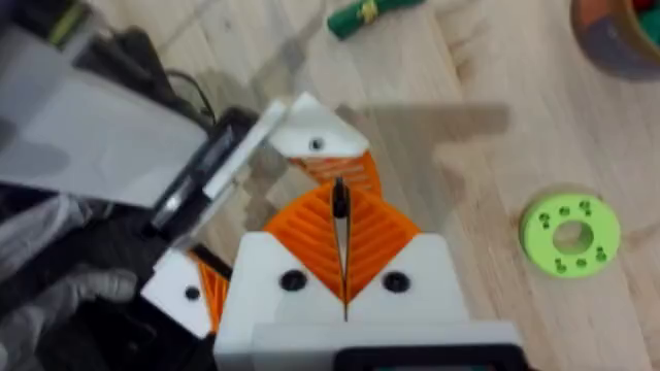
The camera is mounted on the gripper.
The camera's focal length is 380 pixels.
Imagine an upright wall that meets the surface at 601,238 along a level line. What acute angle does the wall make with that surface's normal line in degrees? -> 1
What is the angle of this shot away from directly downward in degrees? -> 13
